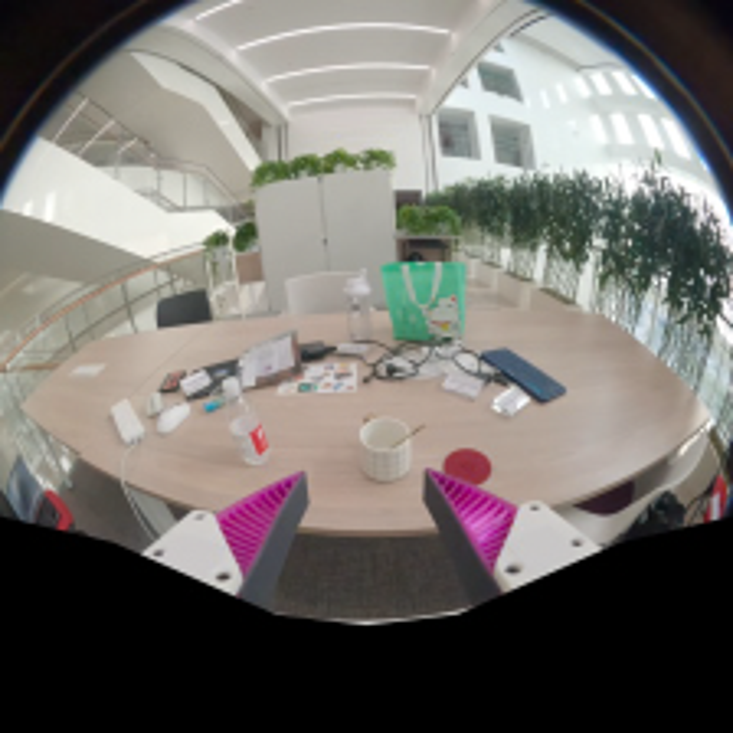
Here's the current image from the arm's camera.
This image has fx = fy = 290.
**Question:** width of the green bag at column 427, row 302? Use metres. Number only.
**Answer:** 0.243

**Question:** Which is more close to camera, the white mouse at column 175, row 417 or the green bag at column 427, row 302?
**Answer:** white mouse

